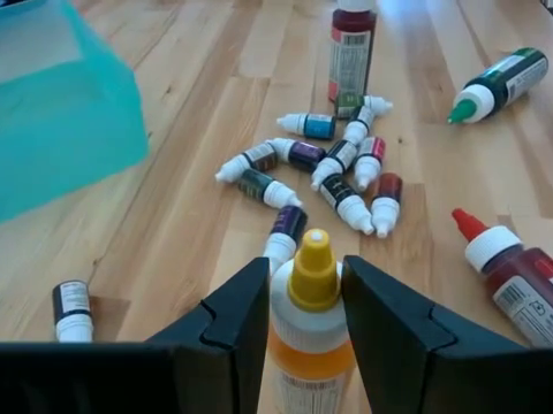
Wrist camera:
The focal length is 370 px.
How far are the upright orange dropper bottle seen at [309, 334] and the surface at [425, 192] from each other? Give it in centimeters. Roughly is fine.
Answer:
Approximately 19 cm.
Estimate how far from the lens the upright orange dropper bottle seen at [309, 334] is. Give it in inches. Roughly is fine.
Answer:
Roughly 4 in from the viewpoint.
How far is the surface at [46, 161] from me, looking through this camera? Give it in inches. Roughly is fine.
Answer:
Somewhere near 10 in.
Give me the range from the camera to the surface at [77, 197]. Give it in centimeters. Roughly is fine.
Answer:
I'd say 28 cm.
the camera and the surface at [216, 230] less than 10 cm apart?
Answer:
no
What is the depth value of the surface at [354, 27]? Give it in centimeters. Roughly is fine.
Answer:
Depth: 29 cm.
